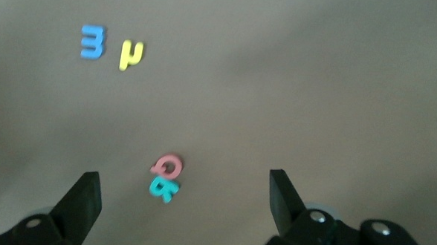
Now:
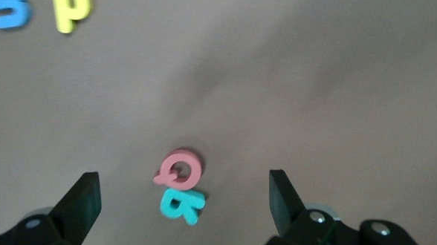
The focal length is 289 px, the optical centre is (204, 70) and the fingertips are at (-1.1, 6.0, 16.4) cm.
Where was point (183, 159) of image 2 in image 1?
[171, 159]
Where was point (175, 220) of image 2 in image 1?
[156, 198]
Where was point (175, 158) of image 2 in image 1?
[166, 158]
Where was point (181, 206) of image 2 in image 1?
[163, 189]
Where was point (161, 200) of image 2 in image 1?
[151, 183]
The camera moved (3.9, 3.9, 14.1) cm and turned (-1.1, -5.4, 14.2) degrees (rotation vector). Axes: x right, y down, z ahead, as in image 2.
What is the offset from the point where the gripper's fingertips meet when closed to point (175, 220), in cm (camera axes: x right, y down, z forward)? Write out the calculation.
In image 1: (156, 198)
Lens distortion: small
Without the rotation = (156, 198) rotated by (1.1, 5.4, -14.2) degrees = (215, 195)
Parallax in x = 215 − 175 = 40 px
Pixels from centre = 215 − 204 = 11 px
Depth = (focal length × move right − pixels from centre × move ahead) ÷ parallax = (289 × 3.9 − 11 × 14.1) ÷ 40 = (1127.1 − 155.1) ÷ 40 = 972 ÷ 40 = 24.3 cm
Right of the camera ≈ -2.4 cm
Down from the camera ≈ 12.8 cm
Offset = (right, down, depth) − fingertips = (-2.4, 12.8, 24.3) − (-1.1, 6.0, 16.4) = (-1.3, 6.8, 7.9) cm
Between the fingers? no
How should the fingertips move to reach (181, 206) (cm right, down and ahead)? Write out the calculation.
In image 1: (163, 189)
Lens distortion: small
Without the rotation = (163, 189) rotated by (1.1, 5.4, -14.2) degrees = (220, 185)
Parallax in x = 220 − 181 = 39 px
Pixels from centre = 220 − 204 = 16 px
Depth = (focal length × move right − pixels from centre × move ahead) ÷ parallax = (289 × 3.9 − 16 × 14.1) ÷ 39 = (1127.1 − 225.6) ÷ 39 = 901.5 ÷ 39 = 23.1 cm
Right of the camera ≈ -1.8 cm
Down from the camera ≈ 11.1 cm
Offset = (right, down, depth) − fingertips = (-1.8, 11.1, 23.1) − (-1.1, 6.0, 16.4) = (-0.7, 5.1, 6.7) cm
Between the fingers? no
